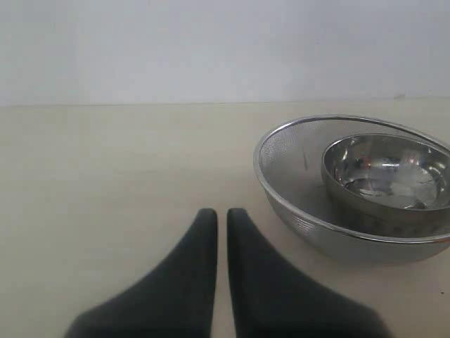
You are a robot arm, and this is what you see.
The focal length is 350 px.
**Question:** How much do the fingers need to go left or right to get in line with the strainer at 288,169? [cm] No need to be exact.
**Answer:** 7 cm to the right

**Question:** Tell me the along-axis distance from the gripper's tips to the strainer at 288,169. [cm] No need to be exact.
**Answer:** 26 cm

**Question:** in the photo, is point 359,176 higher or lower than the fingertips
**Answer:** higher

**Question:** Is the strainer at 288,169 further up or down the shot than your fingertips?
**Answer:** up

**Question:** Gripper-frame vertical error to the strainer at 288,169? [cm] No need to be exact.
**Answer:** 8 cm down

